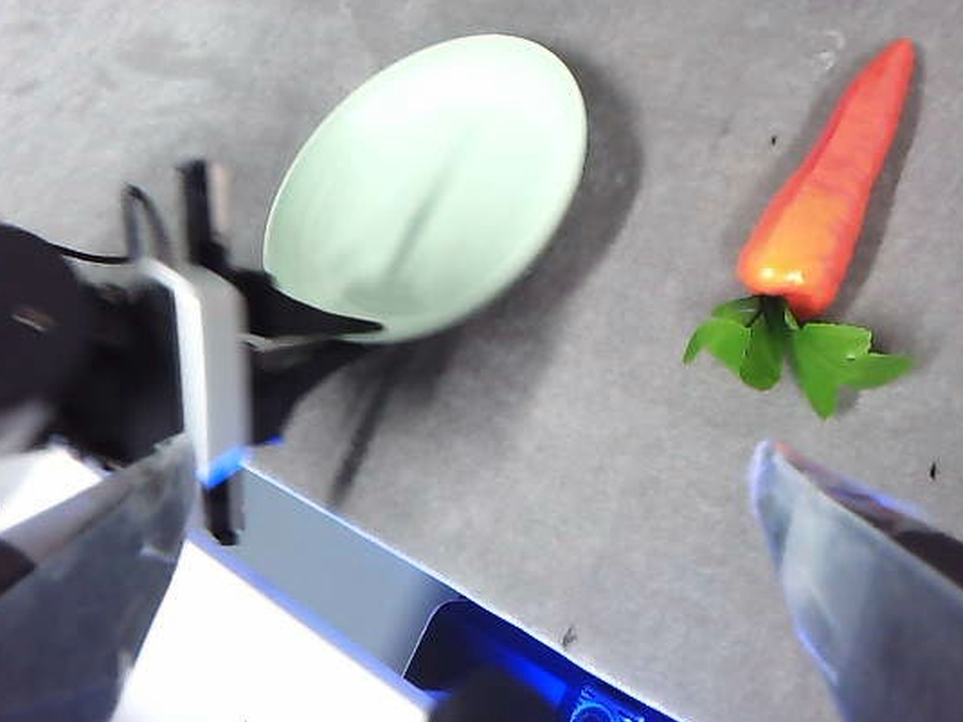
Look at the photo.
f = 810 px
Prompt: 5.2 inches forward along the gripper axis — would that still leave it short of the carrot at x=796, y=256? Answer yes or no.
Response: yes

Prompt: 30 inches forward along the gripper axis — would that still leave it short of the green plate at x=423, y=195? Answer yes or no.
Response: no

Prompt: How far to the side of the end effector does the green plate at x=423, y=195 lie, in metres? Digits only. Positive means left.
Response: 0.032

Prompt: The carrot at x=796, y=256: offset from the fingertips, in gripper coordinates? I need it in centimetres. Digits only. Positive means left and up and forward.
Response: -12.9, -2.7, 20.1

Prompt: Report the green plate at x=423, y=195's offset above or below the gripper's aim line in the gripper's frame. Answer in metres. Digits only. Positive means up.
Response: -0.037

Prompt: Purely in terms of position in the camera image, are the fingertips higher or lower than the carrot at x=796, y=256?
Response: lower

